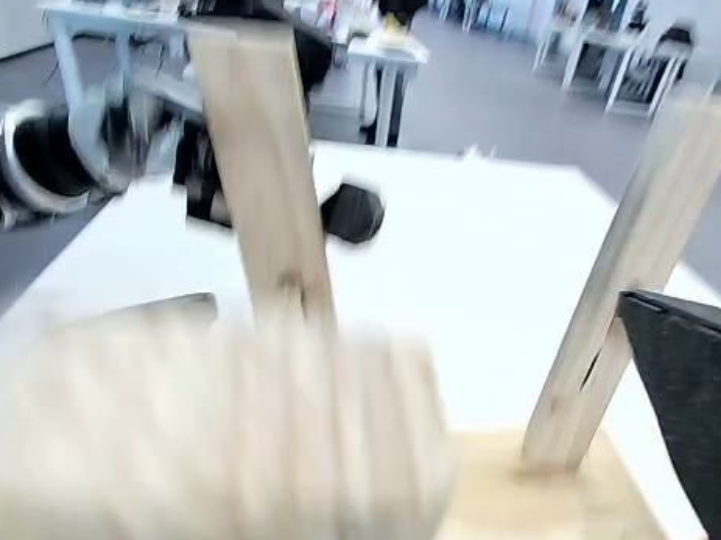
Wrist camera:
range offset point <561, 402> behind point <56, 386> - 213 millimeters.
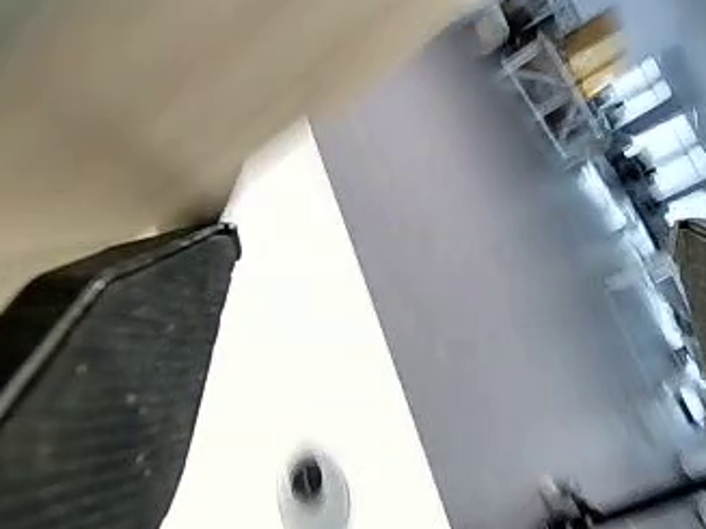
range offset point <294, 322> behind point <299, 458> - 61 millimeters.
